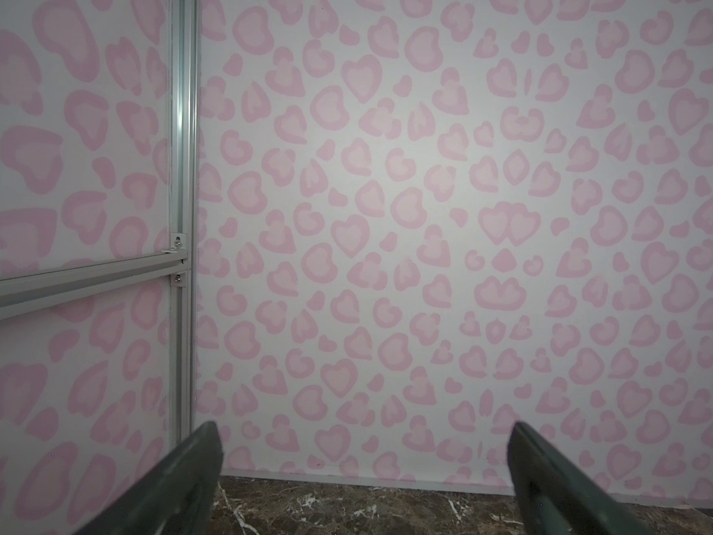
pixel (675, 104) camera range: 54.4 cm.
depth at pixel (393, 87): 54.1 cm.
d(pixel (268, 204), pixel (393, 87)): 30.3 cm.
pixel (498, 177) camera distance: 56.1 cm.
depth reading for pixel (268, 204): 55.9 cm.
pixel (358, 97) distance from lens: 54.2 cm.
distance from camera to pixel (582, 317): 58.8 cm.
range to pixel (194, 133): 52.3 cm.
